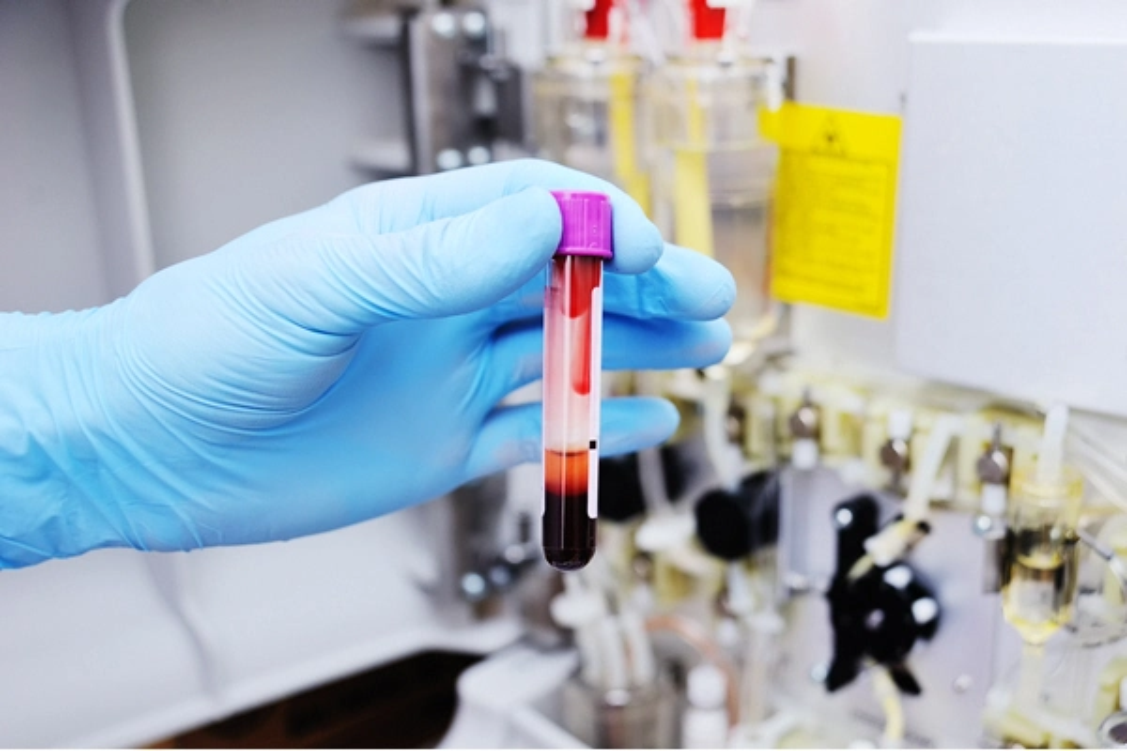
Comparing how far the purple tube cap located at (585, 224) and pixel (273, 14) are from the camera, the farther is pixel (273, 14).
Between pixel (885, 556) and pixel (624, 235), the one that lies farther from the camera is pixel (885, 556).
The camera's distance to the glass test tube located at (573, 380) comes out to 38.7 cm.
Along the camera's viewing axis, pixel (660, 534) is 53.9 cm out.
